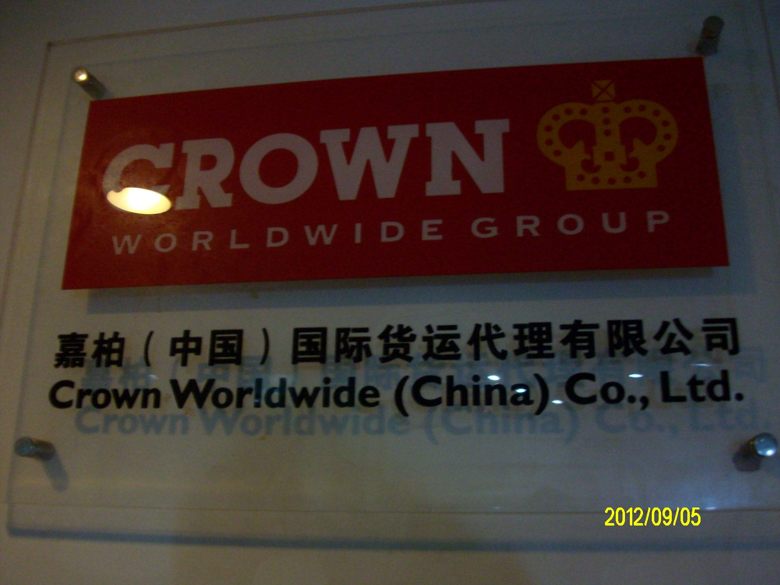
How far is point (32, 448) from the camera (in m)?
0.849
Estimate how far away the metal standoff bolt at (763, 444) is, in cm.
75.3
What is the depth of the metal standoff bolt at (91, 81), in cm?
99.7
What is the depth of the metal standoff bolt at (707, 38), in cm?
89.1
